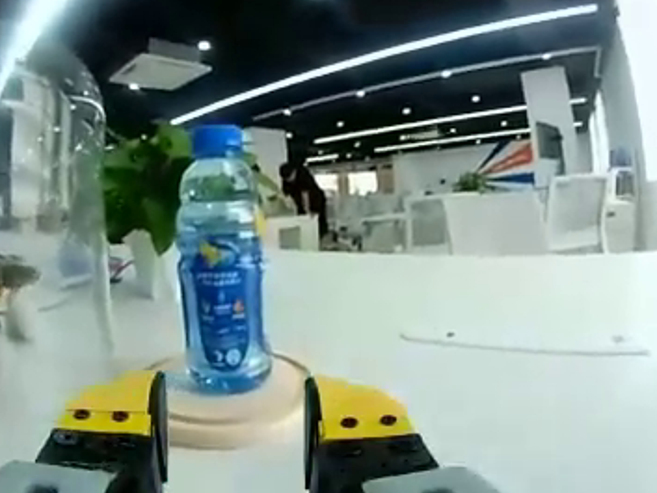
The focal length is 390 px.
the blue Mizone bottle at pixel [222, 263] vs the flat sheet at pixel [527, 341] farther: The flat sheet
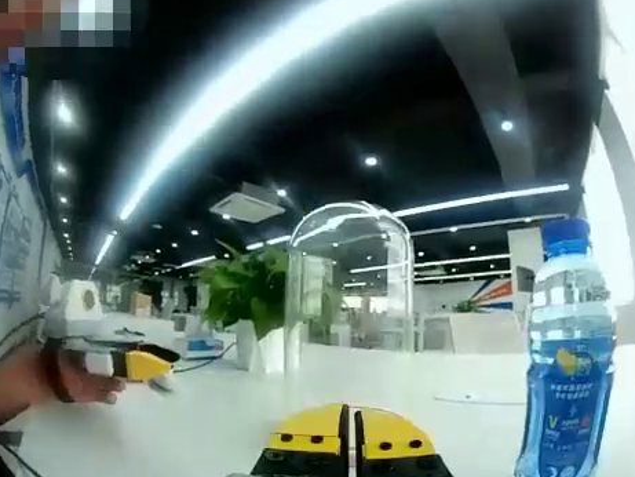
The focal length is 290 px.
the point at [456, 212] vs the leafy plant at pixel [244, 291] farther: The point at [456, 212]
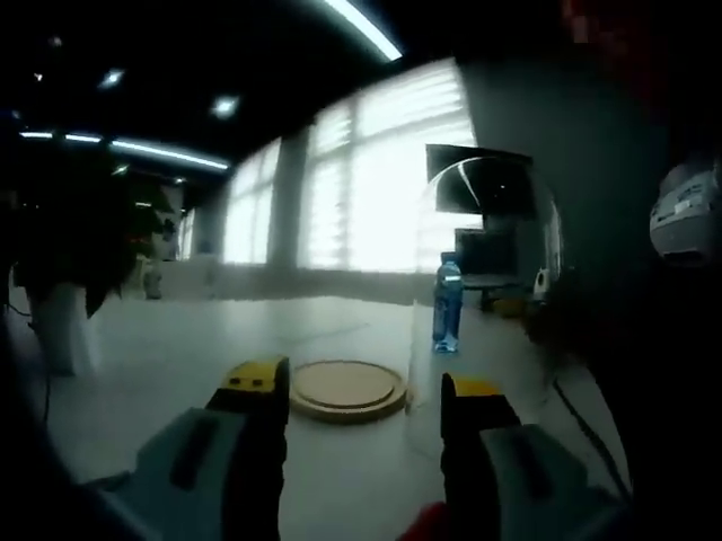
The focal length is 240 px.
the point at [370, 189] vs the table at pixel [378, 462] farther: The point at [370, 189]
